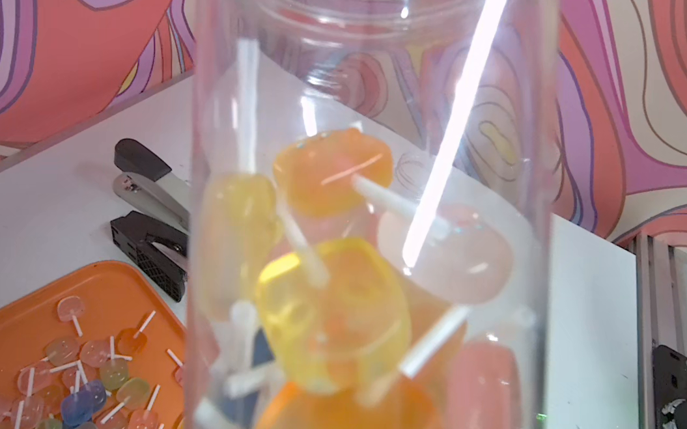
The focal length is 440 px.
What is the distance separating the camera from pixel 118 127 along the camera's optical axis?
57.3 cm

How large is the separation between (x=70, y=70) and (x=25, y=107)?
7.0cm

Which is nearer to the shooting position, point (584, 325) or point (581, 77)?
point (584, 325)

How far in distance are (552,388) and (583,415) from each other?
0.113 feet

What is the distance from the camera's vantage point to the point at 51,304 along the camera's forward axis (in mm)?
388

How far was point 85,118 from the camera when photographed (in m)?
0.594

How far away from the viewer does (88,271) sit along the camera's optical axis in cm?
41.1

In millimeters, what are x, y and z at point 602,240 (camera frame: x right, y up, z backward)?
(371, -34, -643)

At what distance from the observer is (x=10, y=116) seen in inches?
19.78

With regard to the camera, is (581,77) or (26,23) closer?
(26,23)

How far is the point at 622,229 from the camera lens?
2.272 ft

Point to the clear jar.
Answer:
(372, 90)

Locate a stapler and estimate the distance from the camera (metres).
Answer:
[143, 185], 0.464 metres

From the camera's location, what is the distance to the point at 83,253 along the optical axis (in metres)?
0.433

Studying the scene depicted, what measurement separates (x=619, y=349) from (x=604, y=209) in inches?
9.72

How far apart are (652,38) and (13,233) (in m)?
0.759

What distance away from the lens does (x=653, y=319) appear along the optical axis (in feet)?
1.828

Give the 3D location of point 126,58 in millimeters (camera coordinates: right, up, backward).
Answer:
(-313, 211, -616)

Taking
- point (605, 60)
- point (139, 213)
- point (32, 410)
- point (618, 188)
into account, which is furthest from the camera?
point (618, 188)
